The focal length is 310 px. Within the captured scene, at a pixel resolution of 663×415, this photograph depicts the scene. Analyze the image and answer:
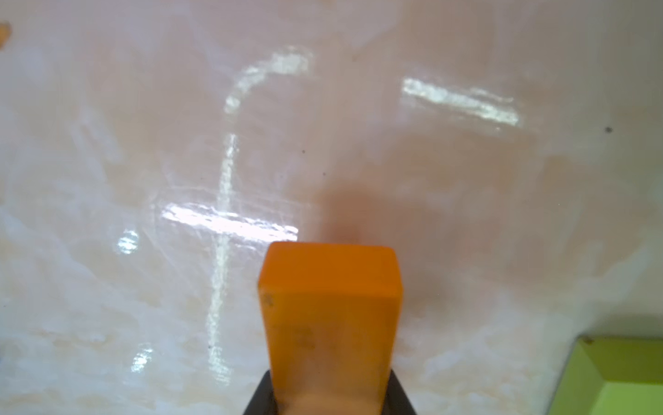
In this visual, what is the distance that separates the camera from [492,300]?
3.94 inches

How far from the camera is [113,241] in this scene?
0.332 feet

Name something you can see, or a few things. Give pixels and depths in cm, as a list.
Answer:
- orange block (330, 327): 6.4 cm

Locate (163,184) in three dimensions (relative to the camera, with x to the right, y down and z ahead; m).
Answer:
(-0.050, -0.006, 0.091)

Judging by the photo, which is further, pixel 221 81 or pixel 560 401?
pixel 560 401

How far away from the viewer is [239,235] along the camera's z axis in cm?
9.6

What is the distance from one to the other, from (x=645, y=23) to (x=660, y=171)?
3.4 centimetres

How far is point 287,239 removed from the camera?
95 mm

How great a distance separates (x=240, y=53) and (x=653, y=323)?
0.474ft

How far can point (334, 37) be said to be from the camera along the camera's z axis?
0.238 ft

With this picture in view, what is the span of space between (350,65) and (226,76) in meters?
0.03

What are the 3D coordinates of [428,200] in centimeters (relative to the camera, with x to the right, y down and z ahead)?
(2.7, -0.2, 8.7)

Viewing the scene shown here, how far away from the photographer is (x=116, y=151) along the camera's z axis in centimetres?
8.8

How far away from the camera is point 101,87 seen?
8.0 cm

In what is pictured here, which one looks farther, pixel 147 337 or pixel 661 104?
pixel 147 337

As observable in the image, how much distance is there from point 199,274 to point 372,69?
0.08 metres

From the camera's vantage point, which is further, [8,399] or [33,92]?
[8,399]

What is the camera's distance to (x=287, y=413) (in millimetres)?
80
